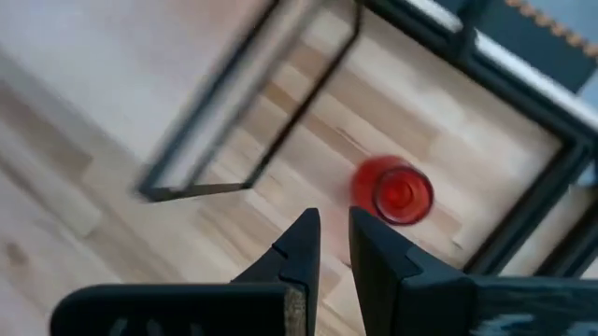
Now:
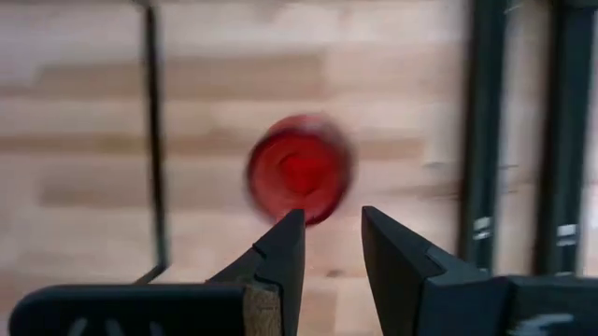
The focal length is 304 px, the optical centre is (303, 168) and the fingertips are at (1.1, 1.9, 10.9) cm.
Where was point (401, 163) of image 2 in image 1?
[440, 231]
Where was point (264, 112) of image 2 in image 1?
[380, 141]
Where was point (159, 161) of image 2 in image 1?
[295, 123]
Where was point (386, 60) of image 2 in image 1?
[473, 162]
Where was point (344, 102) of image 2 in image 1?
[430, 169]
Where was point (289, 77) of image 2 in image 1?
[409, 131]
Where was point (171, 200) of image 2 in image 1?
[285, 150]
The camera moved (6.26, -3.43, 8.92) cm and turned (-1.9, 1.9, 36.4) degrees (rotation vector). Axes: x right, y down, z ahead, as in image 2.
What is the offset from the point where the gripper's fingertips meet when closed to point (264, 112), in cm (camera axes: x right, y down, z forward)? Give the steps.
Match in image 1: (380, 141)
Lens distortion: small
With the camera's turn undone = (380, 141) rotated by (1.9, -1.9, -36.4) degrees = (336, 94)
Shift in x = 336 − 264 = 72 px
Pixels from centre = 336 − 303 = 33 px
Depth = (focal length × move right − pixels from centre × move ahead) / shift = (304 × 6.26 − 33 × 8.92) / 72 = (1903.04 − 294.36) / 72 = 1608.68 / 72 = 22.3 cm
Right of the camera = (x − centre x) × depth / focal length = (264 − 303) × 22.3 / 304 = -2.9 cm
Down from the camera = (y − centre y) × depth / focal length = (112 − 168) × 22.3 / 304 = -4.1 cm
From the fingertips = (right, down, depth) − fingertips = (-2.9, -4.1, 22.3) − (1.1, 1.9, 10.9) = (-4.0, -6.0, 11.4) cm
Would the fingertips close on that exact spot? no
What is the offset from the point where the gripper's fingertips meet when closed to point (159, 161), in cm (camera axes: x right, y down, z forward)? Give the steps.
Match in image 1: (295, 123)
Lens distortion: small
With the camera's turn undone = (295, 123) rotated by (1.9, -1.9, -36.4) degrees = (257, 130)
Shift in x = 257 − 159 = 98 px
Pixels from centre = 257 − 303 = -46 px
Depth = (focal length × move right − pixels from centre × move ahead) / shift = (304 × 6.26 − (-46) × 8.92) / 98 = (1903.04 − (-410.32)) / 98 = 2313.36 / 98 = 23.6 cm
Right of the camera = (x − centre x) × depth / focal length = (159 − 303) × 23.6 / 304 = -11.2 cm
Down from the camera = (y − centre y) × depth / focal length = (161 − 168) × 23.6 / 304 = -0.5 cm
From the fingertips = (right, down, depth) − fingertips = (-11.2, -0.5, 23.6) − (1.1, 1.9, 10.9) = (-12.3, -2.4, 12.7) cm
Would the fingertips close on that exact spot? no
